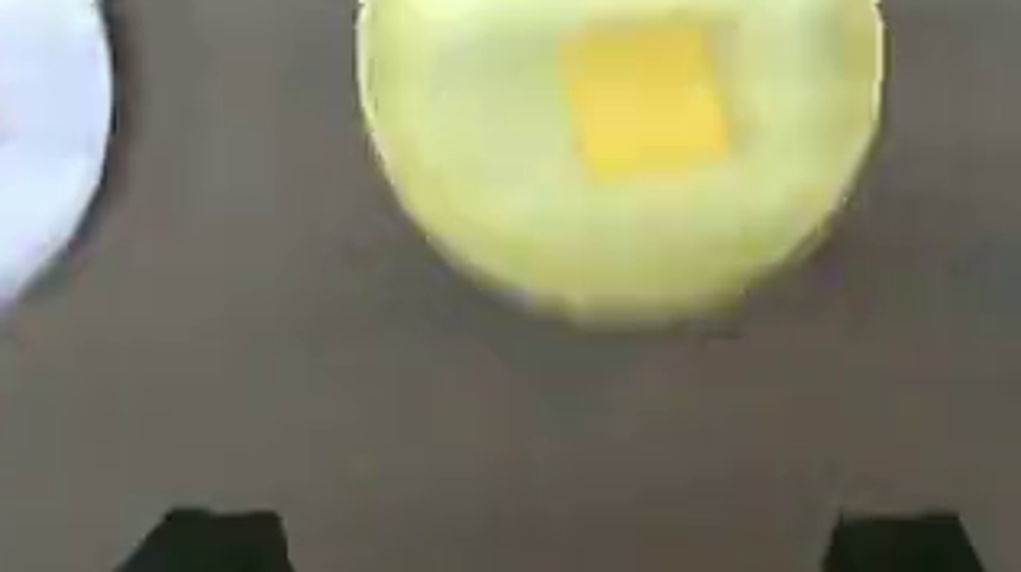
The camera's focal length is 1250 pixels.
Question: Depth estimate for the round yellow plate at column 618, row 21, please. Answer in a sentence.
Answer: The estimated depth of the round yellow plate at column 618, row 21 from the camera is 43.9 centimeters.

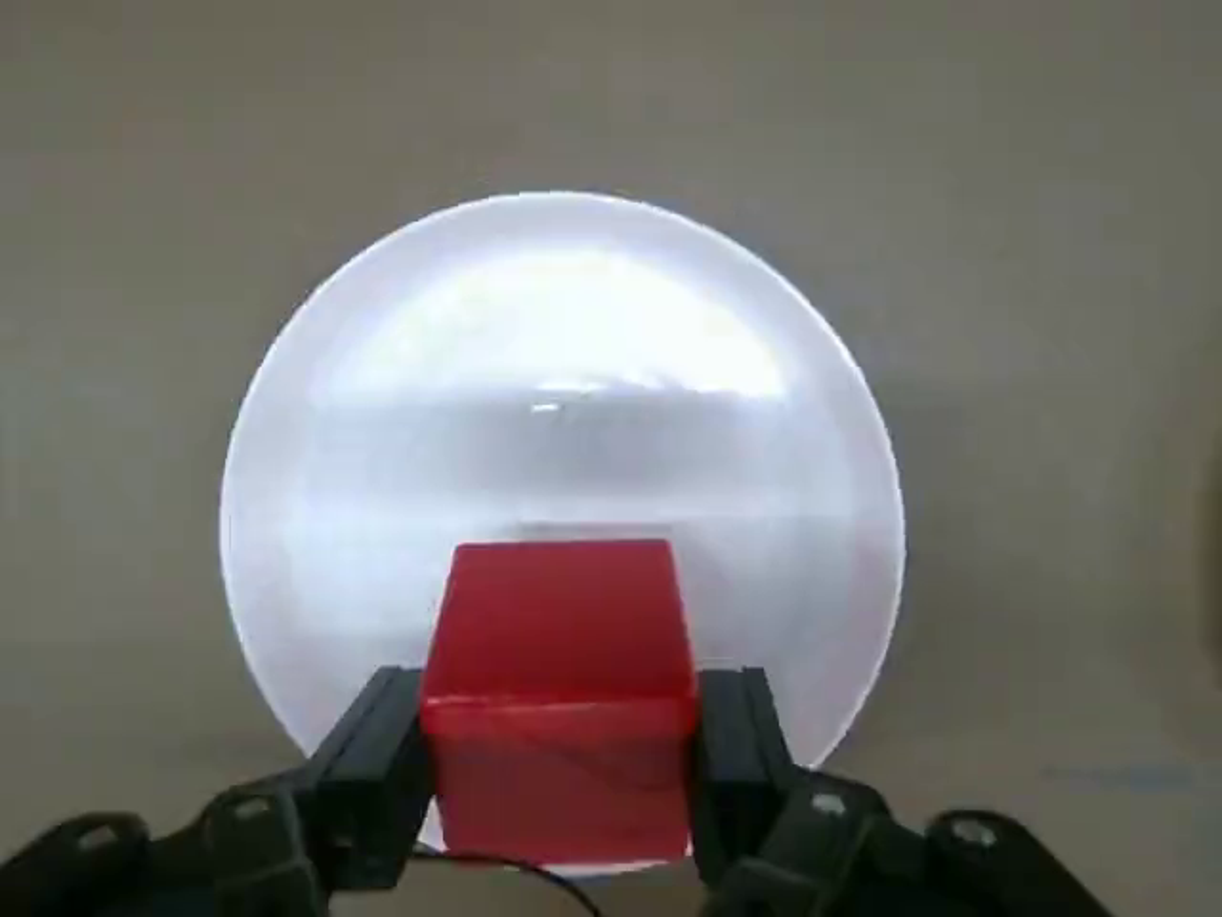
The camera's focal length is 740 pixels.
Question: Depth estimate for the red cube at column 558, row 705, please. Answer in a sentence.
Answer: The estimated depth of the red cube at column 558, row 705 from the camera is 12.2 centimeters.

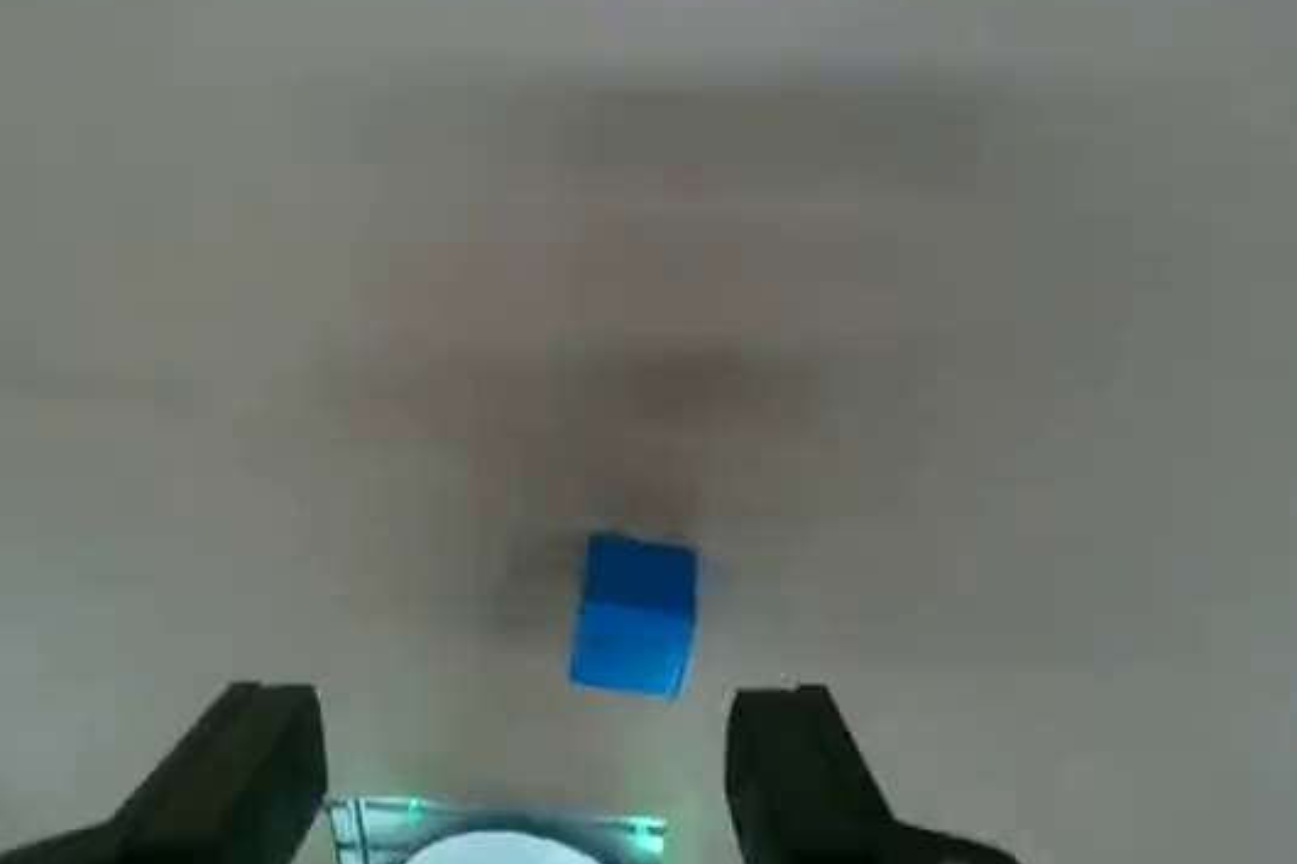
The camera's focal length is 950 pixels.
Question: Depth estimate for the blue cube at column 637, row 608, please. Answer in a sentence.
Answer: The estimated depth of the blue cube at column 637, row 608 from the camera is 39.1 centimeters.

